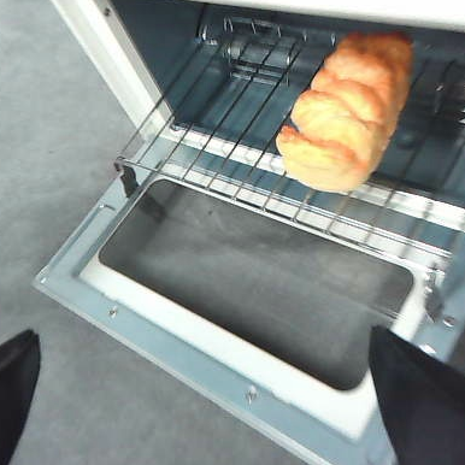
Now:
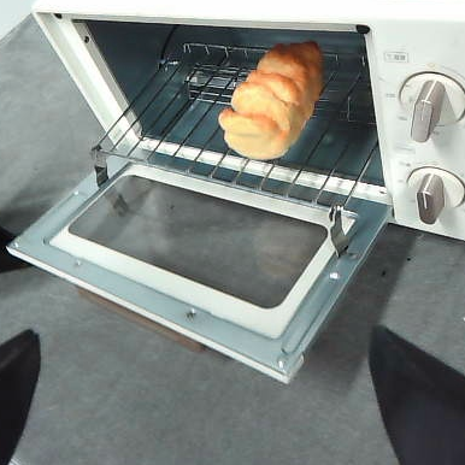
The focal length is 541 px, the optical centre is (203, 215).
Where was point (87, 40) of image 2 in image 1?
[108, 13]
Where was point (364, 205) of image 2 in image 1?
[461, 240]
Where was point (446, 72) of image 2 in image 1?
out of view
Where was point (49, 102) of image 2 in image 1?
[64, 69]
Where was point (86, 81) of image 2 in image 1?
[108, 63]
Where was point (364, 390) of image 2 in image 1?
out of view
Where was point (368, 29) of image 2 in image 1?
out of view
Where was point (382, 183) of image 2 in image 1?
out of view
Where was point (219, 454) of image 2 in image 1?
out of view
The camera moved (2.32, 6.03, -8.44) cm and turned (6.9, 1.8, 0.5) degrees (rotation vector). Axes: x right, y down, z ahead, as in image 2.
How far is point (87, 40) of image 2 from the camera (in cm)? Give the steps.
Match in image 1: (108, 13)
Lens distortion: small
With the camera's turn undone = (108, 13) rotated by (-6.9, -1.8, -0.5) degrees = (93, 84)
Parallax in y = 84 - 40 = 44 px
Pixels from centre = 84 - 215 = -131 px
Depth = (focal length × move down - pixels from centre × move ahead) / parallax = (541 × 6.03 - (-131) × (-8.44)) / 44 = (3262.23 - 1105.64) / 44 = 2156.59 / 44 = 49.0 cm
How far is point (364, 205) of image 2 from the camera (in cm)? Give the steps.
Match in image 1: (461, 240)
Lens distortion: small
With the camera's turn undone = (461, 240) rotated by (-6.9, -1.8, -0.5) degrees = (444, 303)
Parallax in y = 303 - 205 = 98 px
Pixels from centre = 303 - 215 = 88 px
Depth = (focal length × move down - pixels from centre × move ahead) / parallax = (541 × 6.03 - 88 × (-8.44)) / 98 = (3262.23 - (-742.72)) / 98 = 4004.95 / 98 = 40.9 cm
